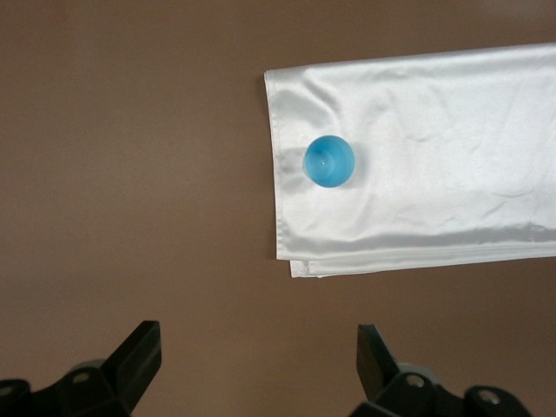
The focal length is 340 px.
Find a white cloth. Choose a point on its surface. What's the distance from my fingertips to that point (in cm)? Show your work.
Where the fingertips would meet: at (259, 339), depth ≈ 16.4 cm
White cloth: at (450, 132), depth ≈ 55.9 cm
Forward = object depth − fingertip depth = 55.9 − 16.4 = 39.5 cm
Right of the fingertips ≈ 29.4 cm
Down from the fingertips ≈ -19.6 cm
Distance = √(forward² + right² + down²) = √(39.5² + 29.4² + (-19.6)²) = 53.0 cm
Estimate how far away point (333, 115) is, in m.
0.556
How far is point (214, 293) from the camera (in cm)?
59.4
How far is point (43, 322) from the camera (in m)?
0.603
